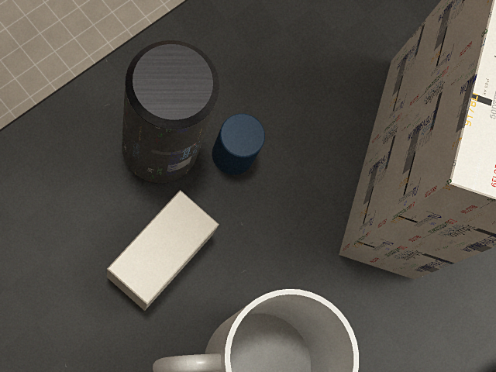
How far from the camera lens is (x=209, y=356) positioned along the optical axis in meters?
0.49

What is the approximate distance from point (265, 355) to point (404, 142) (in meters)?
0.17

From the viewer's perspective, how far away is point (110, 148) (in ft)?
2.01

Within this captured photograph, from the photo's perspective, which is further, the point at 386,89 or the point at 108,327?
the point at 386,89

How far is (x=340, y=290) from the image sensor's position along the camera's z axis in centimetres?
61.5

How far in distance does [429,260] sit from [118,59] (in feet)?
0.85

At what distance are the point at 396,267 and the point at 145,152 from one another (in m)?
0.19

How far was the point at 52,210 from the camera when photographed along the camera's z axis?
59.7cm

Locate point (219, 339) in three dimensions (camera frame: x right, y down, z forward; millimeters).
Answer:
(-17, 91, 521)

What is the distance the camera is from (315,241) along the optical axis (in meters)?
0.62

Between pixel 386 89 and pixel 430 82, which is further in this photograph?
pixel 386 89

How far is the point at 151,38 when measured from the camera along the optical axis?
638 millimetres

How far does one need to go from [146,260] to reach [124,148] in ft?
0.26

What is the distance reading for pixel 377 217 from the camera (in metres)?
0.54

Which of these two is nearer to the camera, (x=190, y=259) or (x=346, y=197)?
(x=190, y=259)

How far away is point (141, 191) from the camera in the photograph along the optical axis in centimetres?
61.0

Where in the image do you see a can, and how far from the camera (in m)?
(167, 109), 0.486 m

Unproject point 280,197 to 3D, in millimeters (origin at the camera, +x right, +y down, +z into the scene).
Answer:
(23, 8, 624)
